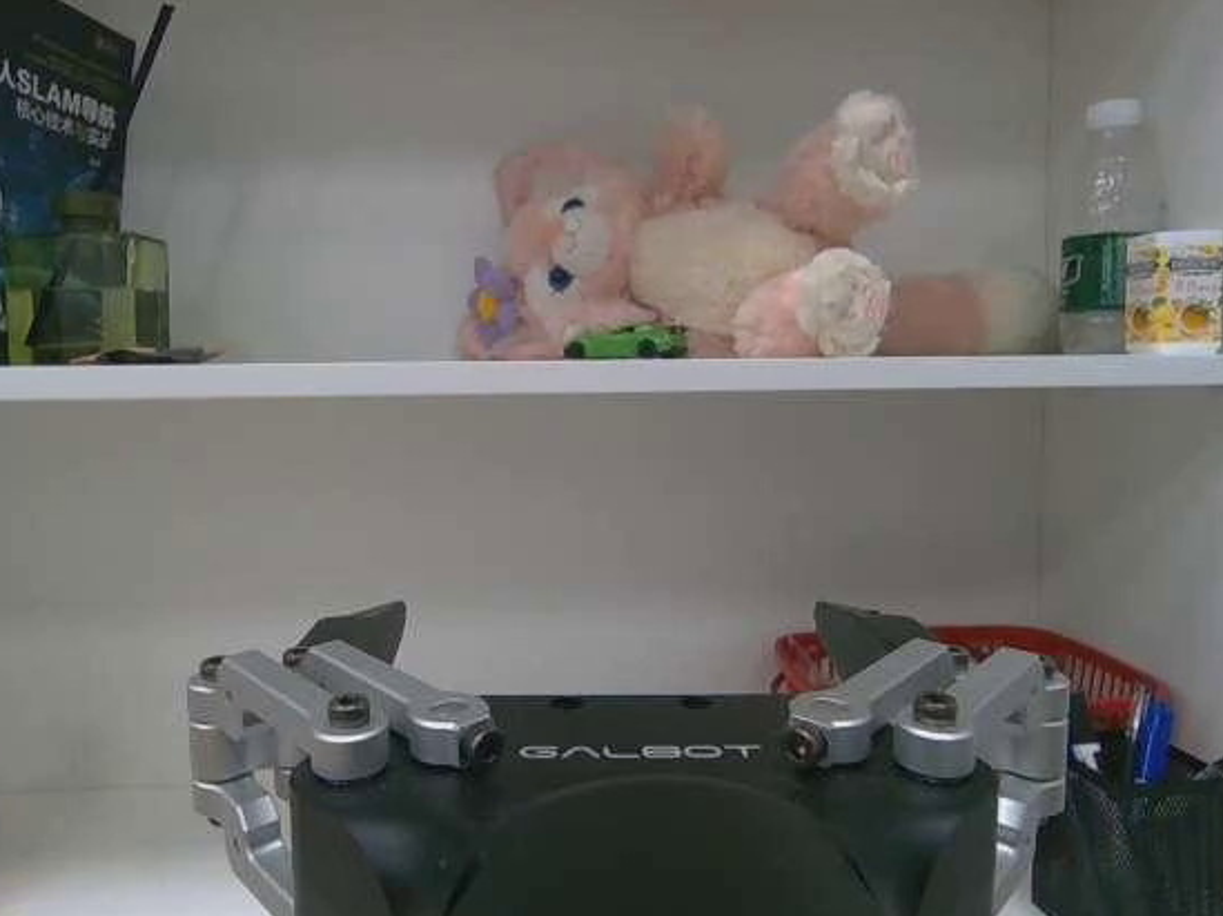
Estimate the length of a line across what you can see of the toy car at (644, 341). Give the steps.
Actual size ≈ 7.7 cm
Edges: (568, 343), (686, 340)
Apparent size = √((686 - 568)² + (343 - 340)²) = 118 px
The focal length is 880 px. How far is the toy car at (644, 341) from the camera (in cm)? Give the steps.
Depth = focal length × actual size / apparent size = 880 × 7.7 / 118 = 57.4 cm
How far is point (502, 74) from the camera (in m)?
0.706
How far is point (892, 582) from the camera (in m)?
0.754
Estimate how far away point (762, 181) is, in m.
0.725
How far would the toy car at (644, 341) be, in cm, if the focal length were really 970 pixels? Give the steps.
Depth = focal length × actual size / apparent size = 970 × 7.7 / 118 = 63.3 cm
